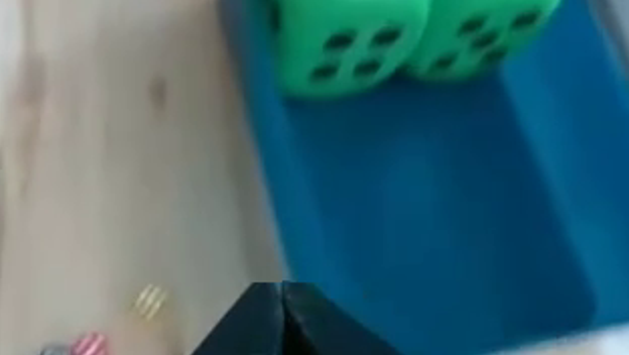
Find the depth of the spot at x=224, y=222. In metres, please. 0.334
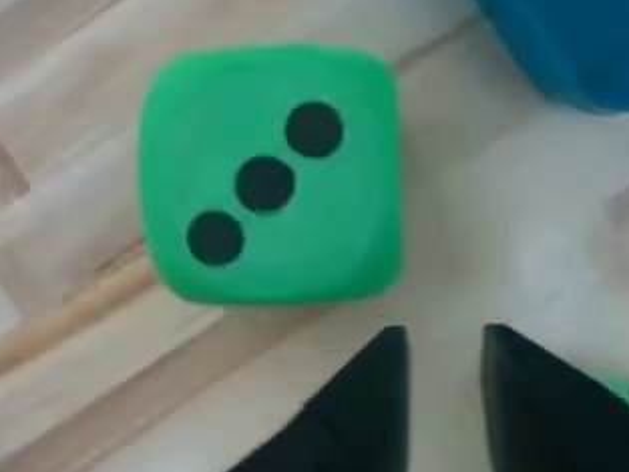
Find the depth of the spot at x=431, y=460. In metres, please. 0.275
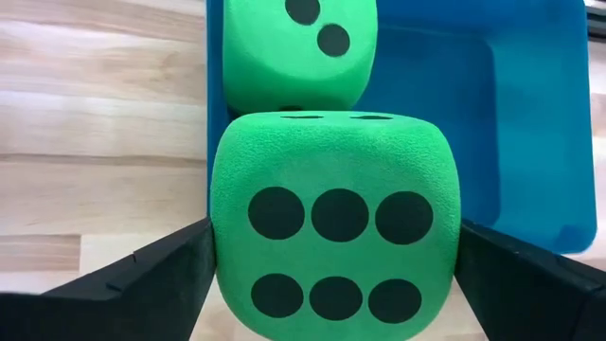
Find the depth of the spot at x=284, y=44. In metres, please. 0.143
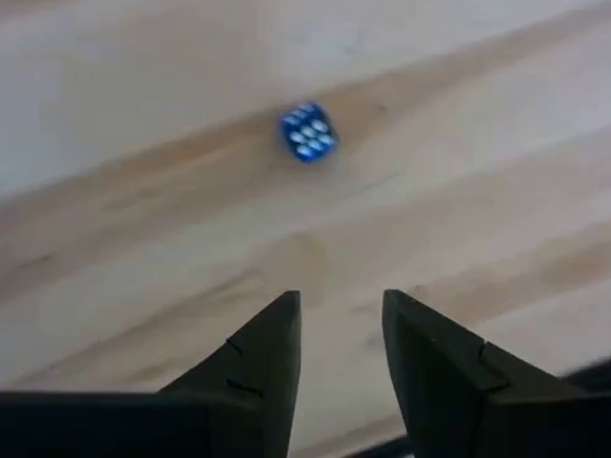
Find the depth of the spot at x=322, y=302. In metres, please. 0.173
